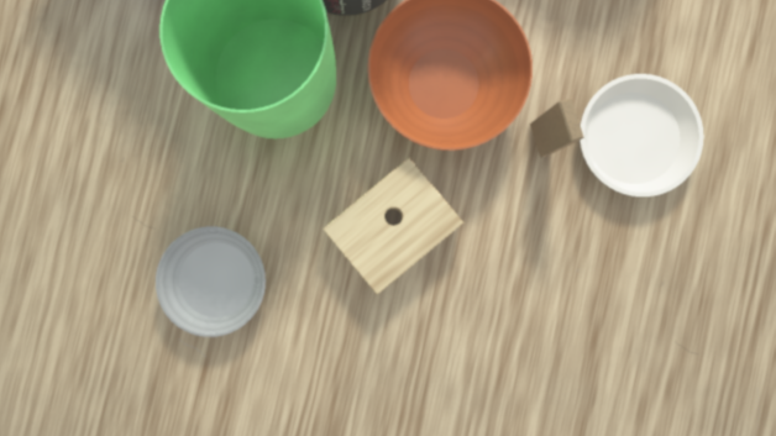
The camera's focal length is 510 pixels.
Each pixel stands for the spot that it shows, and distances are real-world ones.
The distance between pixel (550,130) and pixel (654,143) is 7.4 centimeters.
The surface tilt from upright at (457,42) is 55°.
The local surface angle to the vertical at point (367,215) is 90°.
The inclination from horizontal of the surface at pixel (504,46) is 52°.
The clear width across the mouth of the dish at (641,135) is 6.6 centimeters.
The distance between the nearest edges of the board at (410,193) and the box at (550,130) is 6.2 centimeters.
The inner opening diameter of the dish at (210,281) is 6.0 centimeters.
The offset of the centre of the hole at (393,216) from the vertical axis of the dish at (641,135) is 14.9 centimeters.
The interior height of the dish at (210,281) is 1.1 centimeters.
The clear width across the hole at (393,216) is 1.1 centimeters.
